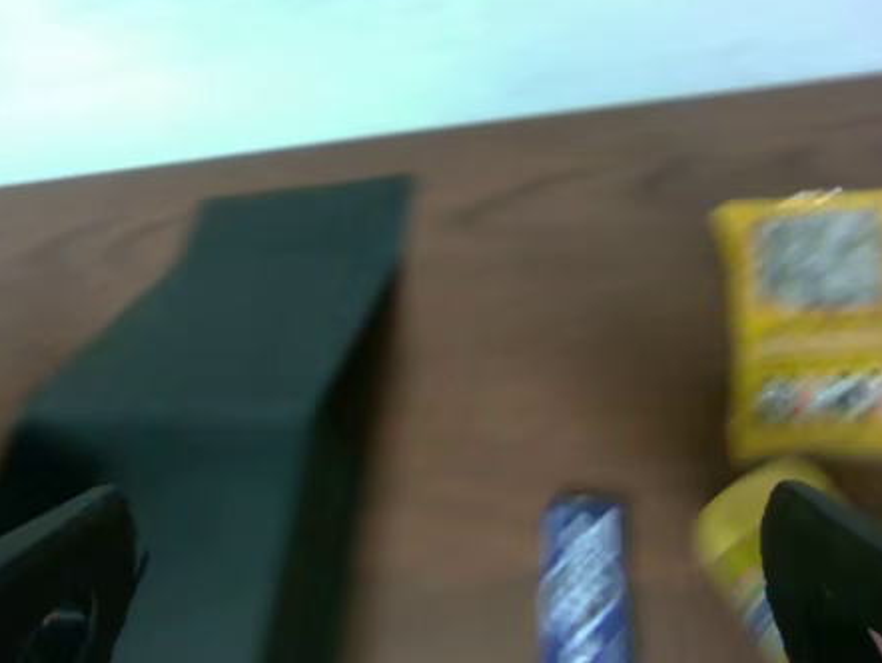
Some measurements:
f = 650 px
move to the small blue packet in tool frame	66 millimetres right / 177 millimetres down / 141 millimetres forward.
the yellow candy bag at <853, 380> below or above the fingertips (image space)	Above.
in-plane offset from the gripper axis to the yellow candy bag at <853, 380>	213 millimetres right / 104 millimetres down.
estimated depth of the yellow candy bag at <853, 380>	331 millimetres.
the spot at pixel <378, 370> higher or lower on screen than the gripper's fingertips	Higher.
